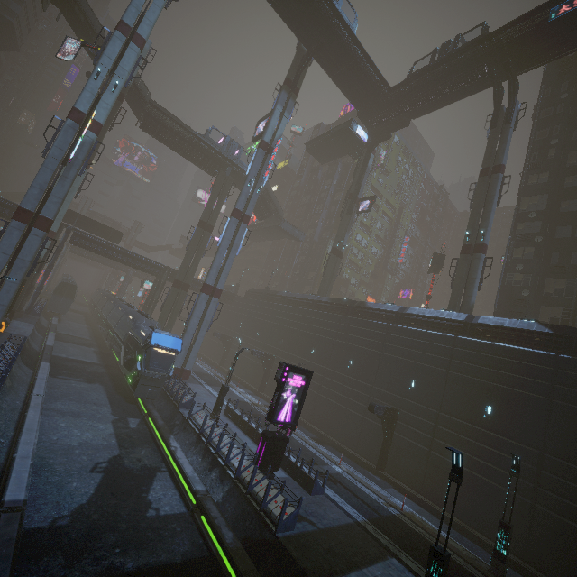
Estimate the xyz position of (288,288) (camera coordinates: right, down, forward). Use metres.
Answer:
(-0.09, -0.09, 58.59)

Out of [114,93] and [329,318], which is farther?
[329,318]

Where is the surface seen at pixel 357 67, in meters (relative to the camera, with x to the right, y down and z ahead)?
(8.43, -27.07, 35.28)

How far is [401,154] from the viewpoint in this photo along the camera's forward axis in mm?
69812

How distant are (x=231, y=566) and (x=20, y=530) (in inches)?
263

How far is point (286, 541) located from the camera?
36.7ft

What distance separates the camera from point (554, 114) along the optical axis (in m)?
32.9

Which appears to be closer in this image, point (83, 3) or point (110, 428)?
point (110, 428)

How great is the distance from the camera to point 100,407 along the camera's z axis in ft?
65.1

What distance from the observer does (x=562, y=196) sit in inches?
1212

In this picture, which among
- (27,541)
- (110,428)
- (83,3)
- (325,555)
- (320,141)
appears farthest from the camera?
(320,141)

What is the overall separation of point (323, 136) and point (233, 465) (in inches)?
1973

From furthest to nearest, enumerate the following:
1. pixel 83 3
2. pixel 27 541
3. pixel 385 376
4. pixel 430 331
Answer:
pixel 83 3
pixel 385 376
pixel 430 331
pixel 27 541

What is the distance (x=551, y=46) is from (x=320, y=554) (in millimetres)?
43794

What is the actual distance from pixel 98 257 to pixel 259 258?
3694 centimetres

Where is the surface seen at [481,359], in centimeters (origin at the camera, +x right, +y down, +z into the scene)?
(1406, 514, 2097)

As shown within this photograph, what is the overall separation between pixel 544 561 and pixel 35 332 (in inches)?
1774

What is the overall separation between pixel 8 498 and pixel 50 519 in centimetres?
157

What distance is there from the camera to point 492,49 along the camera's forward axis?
95.1 ft

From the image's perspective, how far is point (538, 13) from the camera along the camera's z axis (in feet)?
85.1

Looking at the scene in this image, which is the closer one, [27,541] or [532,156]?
[27,541]

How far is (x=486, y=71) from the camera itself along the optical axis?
30.5 metres

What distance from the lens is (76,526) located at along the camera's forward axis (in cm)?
999
